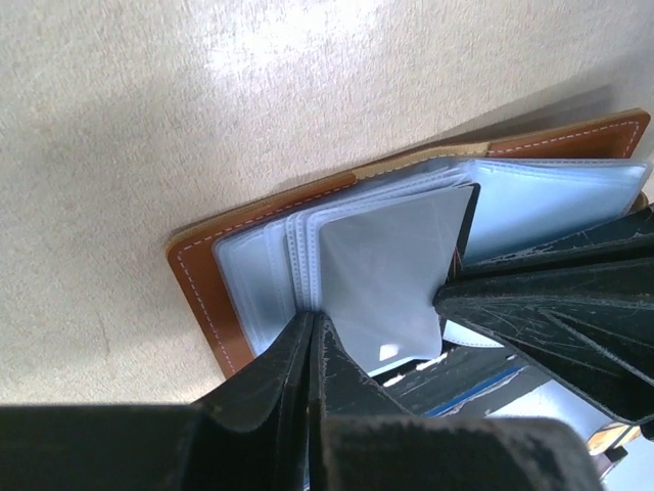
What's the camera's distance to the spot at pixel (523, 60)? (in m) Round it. 0.13
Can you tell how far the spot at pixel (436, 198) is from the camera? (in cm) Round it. 14
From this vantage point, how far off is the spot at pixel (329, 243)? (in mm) 134
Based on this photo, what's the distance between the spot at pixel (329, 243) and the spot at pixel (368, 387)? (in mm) 57
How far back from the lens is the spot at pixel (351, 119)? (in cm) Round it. 12
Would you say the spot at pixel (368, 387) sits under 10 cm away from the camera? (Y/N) Y.
